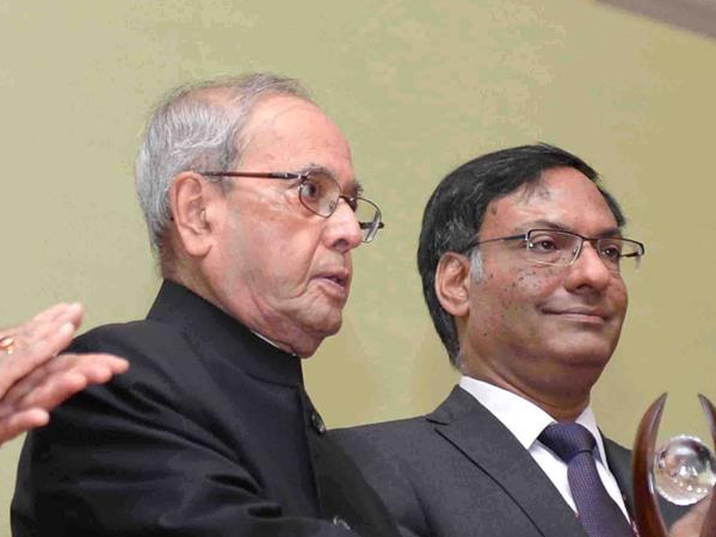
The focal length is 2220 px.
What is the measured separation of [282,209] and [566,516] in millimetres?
645

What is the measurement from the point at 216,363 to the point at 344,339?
6.43 feet

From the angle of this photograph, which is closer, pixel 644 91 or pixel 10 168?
pixel 10 168

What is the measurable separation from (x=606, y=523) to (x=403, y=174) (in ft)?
5.97

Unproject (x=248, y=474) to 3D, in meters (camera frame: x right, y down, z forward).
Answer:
(-0.13, 0.25, 2.68)

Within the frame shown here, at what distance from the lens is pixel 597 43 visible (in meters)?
5.51

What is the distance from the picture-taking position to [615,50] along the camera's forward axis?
556 cm

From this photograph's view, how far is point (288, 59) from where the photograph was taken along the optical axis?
4.84m

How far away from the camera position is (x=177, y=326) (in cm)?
288

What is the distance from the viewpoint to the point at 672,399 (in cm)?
530

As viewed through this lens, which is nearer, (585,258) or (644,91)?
(585,258)

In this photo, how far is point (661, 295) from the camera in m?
5.45

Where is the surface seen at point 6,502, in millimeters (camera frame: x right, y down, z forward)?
(-664, 444, 4212)

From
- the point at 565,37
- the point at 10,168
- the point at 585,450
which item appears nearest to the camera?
the point at 585,450

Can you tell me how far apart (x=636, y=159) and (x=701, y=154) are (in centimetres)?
21

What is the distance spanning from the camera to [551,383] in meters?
3.53

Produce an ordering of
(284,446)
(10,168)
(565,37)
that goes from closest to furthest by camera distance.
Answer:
(284,446) < (10,168) < (565,37)

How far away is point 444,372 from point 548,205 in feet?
4.22

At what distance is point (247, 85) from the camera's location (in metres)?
3.17

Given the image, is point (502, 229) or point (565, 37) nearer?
point (502, 229)

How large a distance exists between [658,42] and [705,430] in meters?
1.04

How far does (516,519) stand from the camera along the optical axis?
10.5ft

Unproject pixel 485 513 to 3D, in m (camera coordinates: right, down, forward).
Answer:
(0.18, 0.36, 3.21)
